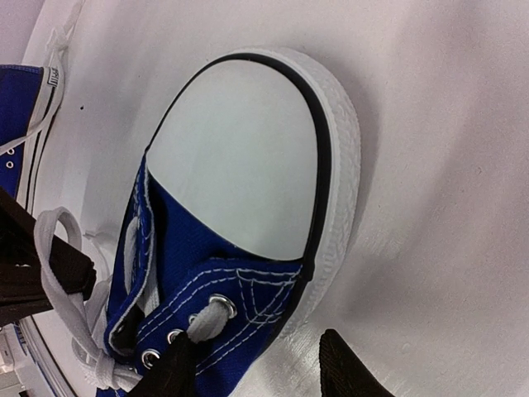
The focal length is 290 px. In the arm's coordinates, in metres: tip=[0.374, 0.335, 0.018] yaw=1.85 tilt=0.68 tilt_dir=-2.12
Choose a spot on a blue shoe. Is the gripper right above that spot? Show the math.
Blue shoe: pixel (30, 90)
Going straight down, the gripper lands at: (264, 341)
Offset right in the picture ≈ -0.244 m
Offset up in the picture ≈ 0.160 m
Picture right, in the arm's axes = (cos(yaw), sin(yaw)) = (cos(1.85), sin(1.85)) = (-0.276, 0.961)
Picture up, in the arm's axes = (-sin(yaw), cos(yaw)) = (-0.961, -0.276)
Move = offset right * picture right + offset up * picture up = -0.244 * (-0.276, 0.961) + 0.160 * (-0.961, -0.276) = (-0.086, -0.279) m
Target = tip + move = (0.374, 0.335) + (-0.086, -0.279) = (0.288, 0.056) m
Length of the move = sqrt((-0.086)^2 + (-0.279)^2) = 0.292 m
Lined up (within 0.02 m)? 0.292 >= 0.02, so no
